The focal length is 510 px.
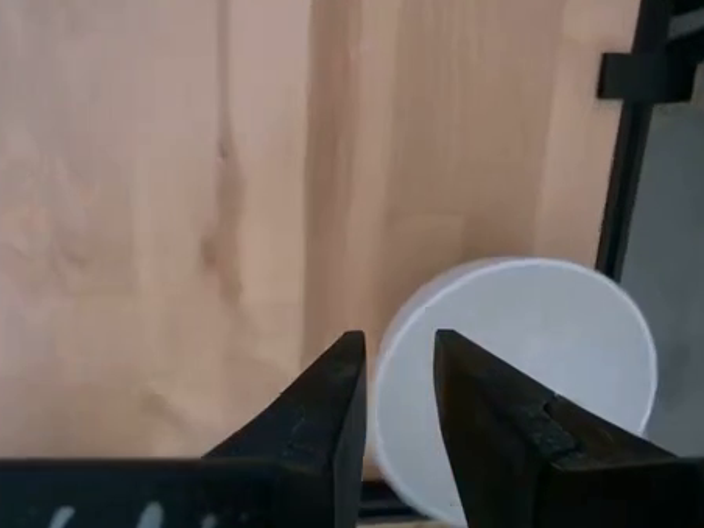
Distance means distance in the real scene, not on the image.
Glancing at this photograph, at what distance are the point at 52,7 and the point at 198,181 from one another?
108mm

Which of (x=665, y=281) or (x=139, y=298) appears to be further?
(x=665, y=281)

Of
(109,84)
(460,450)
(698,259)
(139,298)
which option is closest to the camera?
(460,450)

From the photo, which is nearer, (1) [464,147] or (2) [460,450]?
(2) [460,450]

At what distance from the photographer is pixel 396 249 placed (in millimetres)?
306

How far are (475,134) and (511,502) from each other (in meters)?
0.259

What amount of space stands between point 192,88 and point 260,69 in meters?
0.038

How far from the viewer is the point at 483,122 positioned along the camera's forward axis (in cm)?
29.5

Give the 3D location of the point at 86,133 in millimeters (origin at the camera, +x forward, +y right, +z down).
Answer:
(265, -140, -69)

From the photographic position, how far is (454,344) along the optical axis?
95mm

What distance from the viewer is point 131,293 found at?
289 mm

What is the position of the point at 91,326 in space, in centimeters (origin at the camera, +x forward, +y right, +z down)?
(28.9, -15.0, 3.6)

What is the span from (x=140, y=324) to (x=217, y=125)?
123 millimetres

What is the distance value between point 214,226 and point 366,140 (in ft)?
0.326

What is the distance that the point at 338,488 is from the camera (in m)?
0.069

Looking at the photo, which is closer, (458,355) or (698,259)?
(458,355)

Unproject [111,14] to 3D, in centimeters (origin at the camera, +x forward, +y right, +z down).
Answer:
(25.4, -12.2, -12.6)

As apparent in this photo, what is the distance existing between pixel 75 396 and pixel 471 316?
0.243 meters

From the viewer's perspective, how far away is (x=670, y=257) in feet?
3.471

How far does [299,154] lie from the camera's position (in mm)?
284

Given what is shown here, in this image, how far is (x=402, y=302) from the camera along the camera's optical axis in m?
0.314

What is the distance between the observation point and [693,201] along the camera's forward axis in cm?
103.0

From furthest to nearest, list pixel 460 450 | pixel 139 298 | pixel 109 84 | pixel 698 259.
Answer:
pixel 698 259, pixel 139 298, pixel 109 84, pixel 460 450
